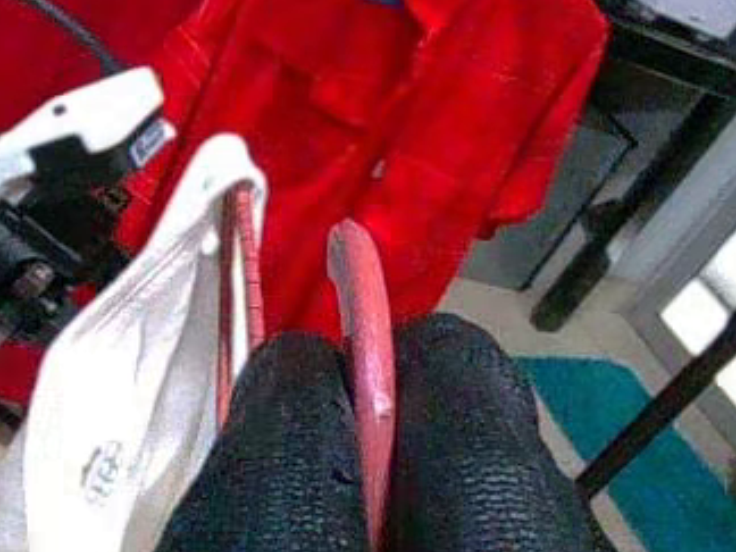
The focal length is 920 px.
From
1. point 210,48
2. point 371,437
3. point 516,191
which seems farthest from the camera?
point 516,191

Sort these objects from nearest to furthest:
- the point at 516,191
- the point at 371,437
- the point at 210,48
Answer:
the point at 371,437, the point at 210,48, the point at 516,191

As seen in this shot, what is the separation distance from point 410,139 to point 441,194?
0.201 feet

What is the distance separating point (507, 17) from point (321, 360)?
74.1 centimetres

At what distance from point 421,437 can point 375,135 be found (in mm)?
732

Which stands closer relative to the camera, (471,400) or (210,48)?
(471,400)

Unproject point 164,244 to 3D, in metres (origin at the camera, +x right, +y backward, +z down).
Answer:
(-0.057, -0.251, -0.009)

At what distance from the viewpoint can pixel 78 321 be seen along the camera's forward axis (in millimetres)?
237

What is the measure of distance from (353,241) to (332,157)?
0.695m

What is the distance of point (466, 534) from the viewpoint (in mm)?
64

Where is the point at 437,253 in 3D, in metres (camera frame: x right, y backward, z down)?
(0.064, -0.883, -0.022)

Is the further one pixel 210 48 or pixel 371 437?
pixel 210 48

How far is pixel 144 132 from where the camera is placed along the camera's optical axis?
0.308m

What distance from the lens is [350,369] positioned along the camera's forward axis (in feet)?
0.268

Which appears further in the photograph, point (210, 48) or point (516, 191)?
point (516, 191)

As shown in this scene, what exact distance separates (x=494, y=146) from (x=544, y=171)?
0.076 m

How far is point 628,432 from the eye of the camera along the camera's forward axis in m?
0.819

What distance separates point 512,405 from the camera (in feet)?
0.256

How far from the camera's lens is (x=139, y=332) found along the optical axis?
0.831ft

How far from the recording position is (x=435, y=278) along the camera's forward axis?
91.1cm

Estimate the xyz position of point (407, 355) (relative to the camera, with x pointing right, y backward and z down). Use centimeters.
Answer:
(0.3, -8.5, 0.7)

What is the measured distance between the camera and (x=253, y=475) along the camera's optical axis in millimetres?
66
